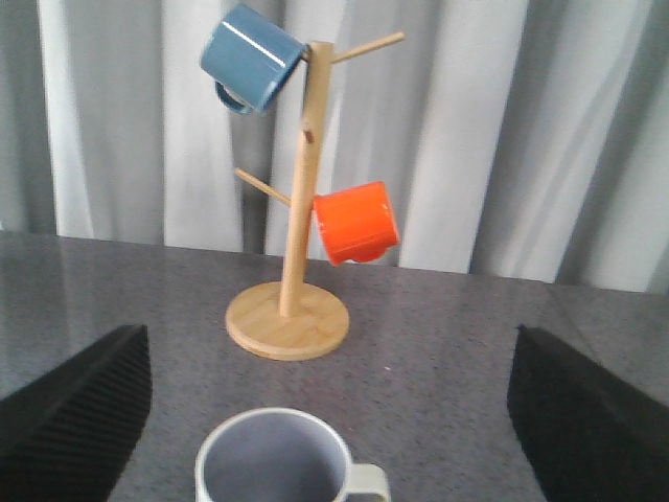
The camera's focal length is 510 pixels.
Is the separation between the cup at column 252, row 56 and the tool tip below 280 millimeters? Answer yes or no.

No.

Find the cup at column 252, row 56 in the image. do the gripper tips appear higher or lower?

Lower.

